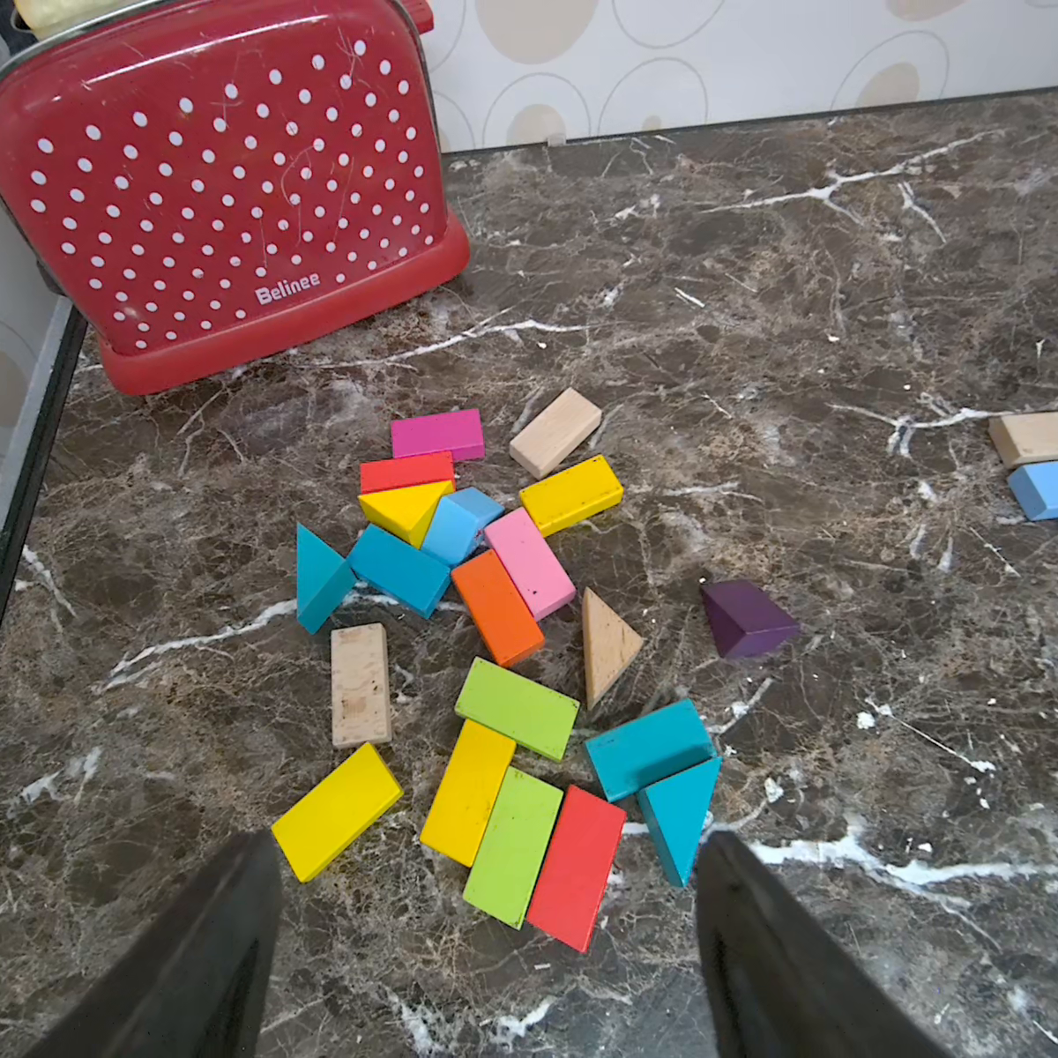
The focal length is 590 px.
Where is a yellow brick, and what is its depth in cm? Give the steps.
Pixel: (360, 791)
Edge pixels: (313, 789), (357, 837)
Size in pixels = √((357 - 313)² + (837 - 789)²) = 65 px
Actual size ≈ 3.1 cm
Distance from the camera = focal length · actual size / size in pixels = 590 · 3.1 / 65 = 28.1 cm
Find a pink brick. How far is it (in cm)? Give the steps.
Pixel: (542, 582)
Edge pixels: (502, 517), (558, 607)
Size in pixels = √((558 - 502)² + (607 - 517)²) = 106 px
Actual size ≈ 6.1 cm
Distance from the camera = focal length · actual size / size in pixels = 590 · 6.1 / 106 = 34.0 cm
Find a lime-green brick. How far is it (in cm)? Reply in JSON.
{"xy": [525, 809], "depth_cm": 29.0}
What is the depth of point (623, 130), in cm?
57.5
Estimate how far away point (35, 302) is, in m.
0.52
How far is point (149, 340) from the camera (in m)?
0.40
